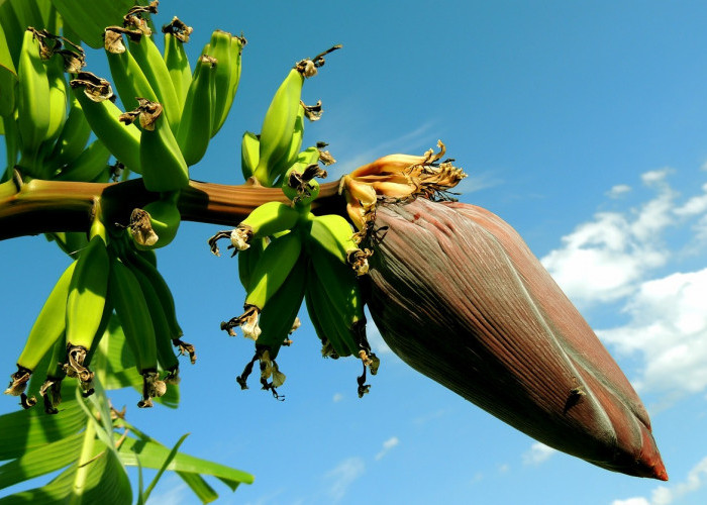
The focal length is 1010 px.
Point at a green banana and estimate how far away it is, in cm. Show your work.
Position in the image: (86, 305)
Endpoints: (82, 386), (98, 224)
Apparent span = √((98 - 82)² + (386 - 224)²) = 163 px
True span ≈ 11.0 cm
Depth = focal length · true span / apparent span = 1010 · 11.0 / 163 = 68.2 cm
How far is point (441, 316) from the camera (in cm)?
66.8
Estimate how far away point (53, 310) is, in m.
0.701
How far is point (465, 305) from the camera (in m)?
0.664
